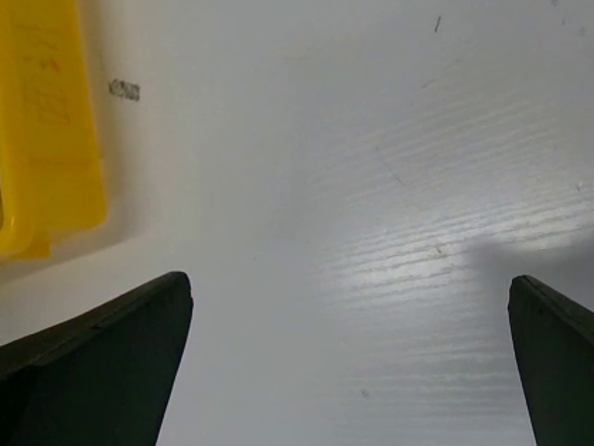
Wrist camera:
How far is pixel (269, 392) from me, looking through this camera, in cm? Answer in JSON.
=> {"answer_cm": 28}
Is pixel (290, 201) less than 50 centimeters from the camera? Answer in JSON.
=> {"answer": true}
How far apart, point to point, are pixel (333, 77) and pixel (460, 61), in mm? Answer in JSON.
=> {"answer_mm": 62}
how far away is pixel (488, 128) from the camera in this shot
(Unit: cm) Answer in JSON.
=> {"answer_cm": 21}
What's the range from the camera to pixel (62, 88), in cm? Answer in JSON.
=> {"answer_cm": 35}
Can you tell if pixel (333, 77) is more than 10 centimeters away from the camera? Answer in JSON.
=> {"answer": true}
